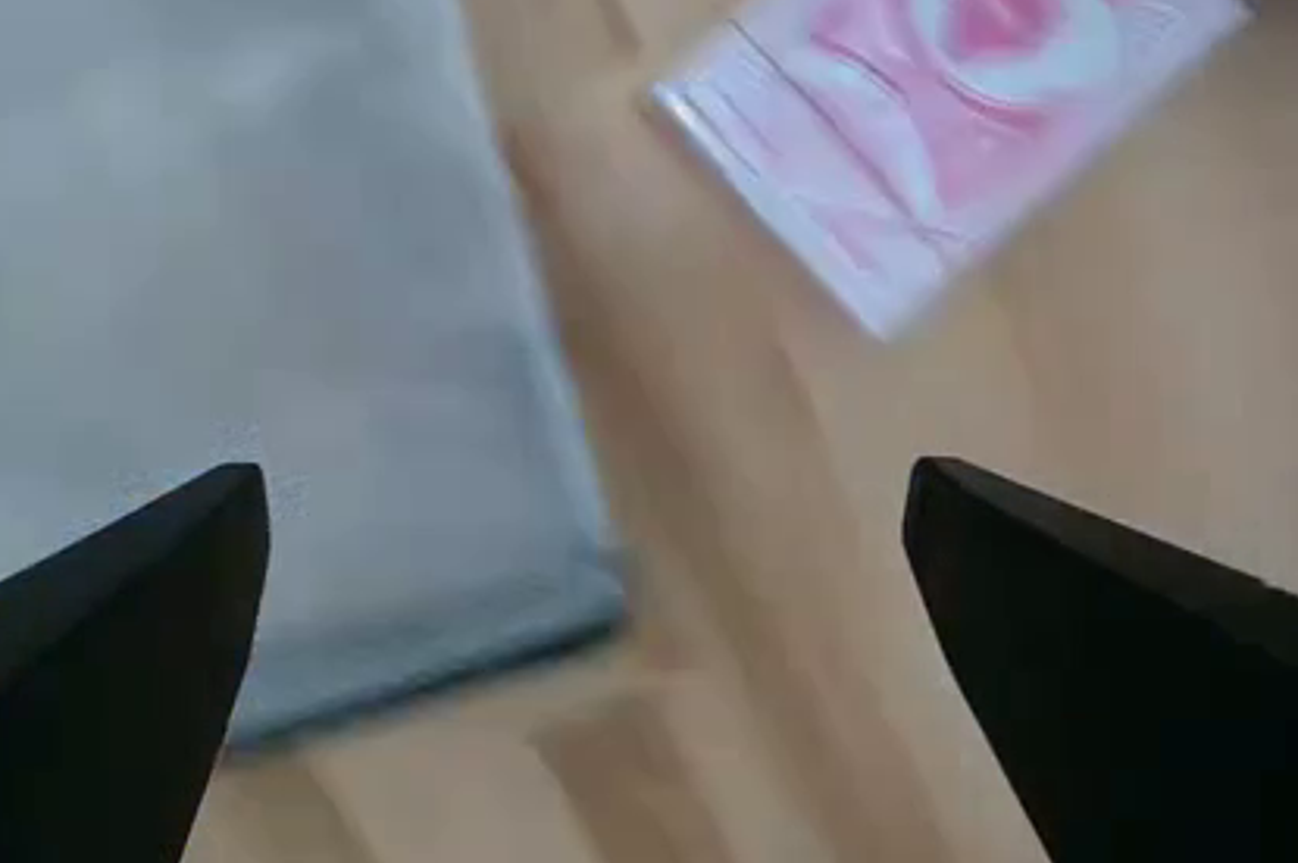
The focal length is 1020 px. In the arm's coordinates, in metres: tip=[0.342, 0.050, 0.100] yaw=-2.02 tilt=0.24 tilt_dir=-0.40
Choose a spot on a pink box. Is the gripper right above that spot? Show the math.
Pink box: at (949, 51)
Spot straight below the gripper: (563, 373)
Error right in the image ~ 0.071 m
Error up in the image ~ 0.062 m
Image right, in the arm's axes = (cos(yaw), sin(yaw)) = (cos(-2.02), sin(-2.02)) = (-0.434, -0.901)
Image up, in the arm's axes = (-sin(yaw), cos(yaw)) = (0.901, -0.434)
Move = error right * image right + error up * image up = 0.071 * (-0.434, -0.901) + 0.062 * (0.901, -0.434) = (0.025, -0.091) m
Goal = tip + move = (0.342, 0.050) + (0.025, -0.091) = (0.367, -0.041) m
Distance to move = sqrt(0.025**2 + (-0.091)**2) = 0.094 m
Lined up (within 0.02 m)? 0.094 >= 0.02, so no
